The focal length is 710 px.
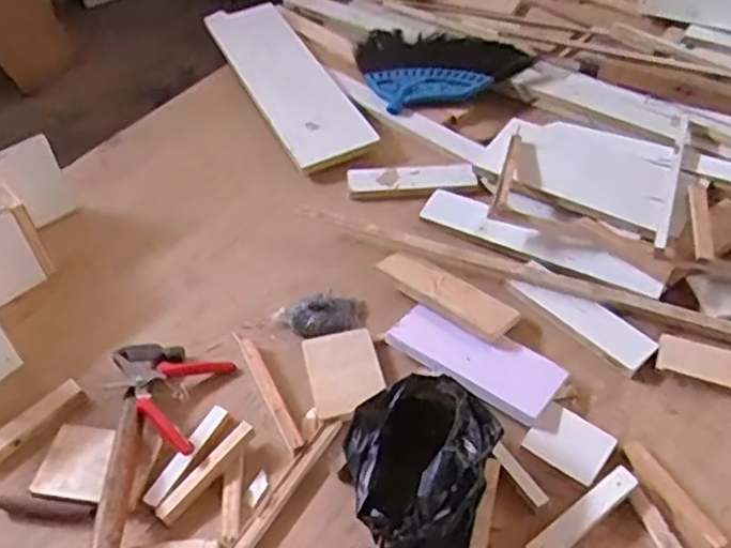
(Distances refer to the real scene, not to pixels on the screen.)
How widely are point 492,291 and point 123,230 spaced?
0.578 m

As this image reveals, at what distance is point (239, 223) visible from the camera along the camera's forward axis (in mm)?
1110

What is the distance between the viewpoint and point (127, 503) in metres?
0.773

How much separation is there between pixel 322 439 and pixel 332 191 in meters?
0.446

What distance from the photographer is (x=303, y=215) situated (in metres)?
1.083

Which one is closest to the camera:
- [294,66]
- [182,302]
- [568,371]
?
[568,371]

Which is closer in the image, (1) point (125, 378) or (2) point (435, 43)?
(1) point (125, 378)

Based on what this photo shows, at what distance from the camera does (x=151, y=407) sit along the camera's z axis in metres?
0.849

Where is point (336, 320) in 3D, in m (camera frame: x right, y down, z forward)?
(-0.039, 0.063, 0.961)

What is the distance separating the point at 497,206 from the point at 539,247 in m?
0.084

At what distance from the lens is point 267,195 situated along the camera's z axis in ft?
3.719

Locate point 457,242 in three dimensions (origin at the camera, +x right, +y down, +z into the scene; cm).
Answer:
(13.4, -4.6, 103.9)

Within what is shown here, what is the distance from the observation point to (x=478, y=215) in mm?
1035

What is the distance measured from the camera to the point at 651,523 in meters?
0.771

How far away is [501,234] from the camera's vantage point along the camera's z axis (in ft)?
3.372

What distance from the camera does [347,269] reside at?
0.999 m

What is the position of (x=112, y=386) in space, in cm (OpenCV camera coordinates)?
(-32.4, 14.5, 91.4)

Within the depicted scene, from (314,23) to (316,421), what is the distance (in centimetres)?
90.5

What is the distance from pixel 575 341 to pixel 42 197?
776 mm

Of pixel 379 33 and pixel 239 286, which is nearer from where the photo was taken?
pixel 239 286

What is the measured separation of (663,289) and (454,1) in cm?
78.3

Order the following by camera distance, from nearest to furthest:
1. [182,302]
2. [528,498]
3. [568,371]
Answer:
[528,498] → [568,371] → [182,302]

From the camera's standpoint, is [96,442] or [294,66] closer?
[96,442]
